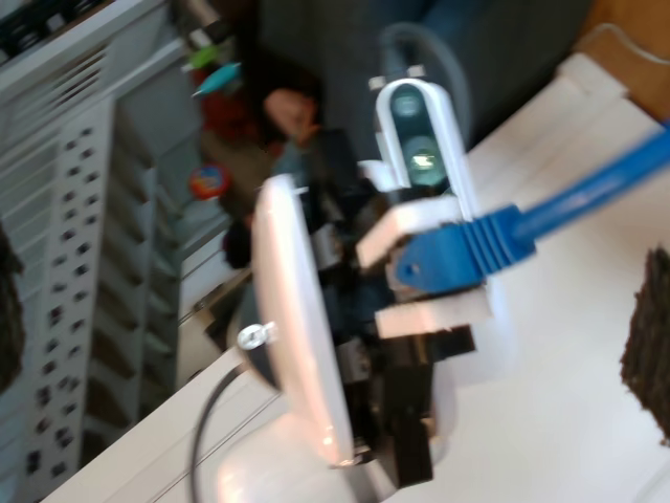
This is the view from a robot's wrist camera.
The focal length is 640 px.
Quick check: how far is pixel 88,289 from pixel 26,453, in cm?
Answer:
87.4 centimeters.
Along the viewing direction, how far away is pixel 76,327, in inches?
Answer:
123.7 inches.
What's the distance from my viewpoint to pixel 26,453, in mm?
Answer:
2704 millimeters.
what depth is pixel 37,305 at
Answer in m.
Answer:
3.276 meters.
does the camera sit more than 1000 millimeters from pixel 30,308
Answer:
Yes.
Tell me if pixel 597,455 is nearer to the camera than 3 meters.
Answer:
Yes.
